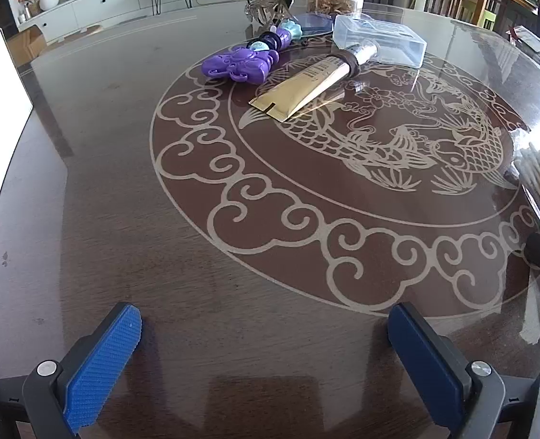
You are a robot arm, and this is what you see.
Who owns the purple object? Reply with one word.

Unknown

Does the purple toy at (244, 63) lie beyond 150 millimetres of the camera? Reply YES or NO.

YES

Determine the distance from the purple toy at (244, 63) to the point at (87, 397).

222 millimetres

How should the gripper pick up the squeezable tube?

Grip it gently across its narrow sides so the contents aren't squeezed out.

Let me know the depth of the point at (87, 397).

61 millimetres

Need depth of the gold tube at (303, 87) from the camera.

197 millimetres

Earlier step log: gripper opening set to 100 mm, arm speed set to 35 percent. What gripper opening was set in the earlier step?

100 mm

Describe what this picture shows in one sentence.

A gripper with two blue-padded fingers is over a shiny dark table decorated with a round pattern, with a purple item, a gold tube, a clear plastic box and other things toward the far side.

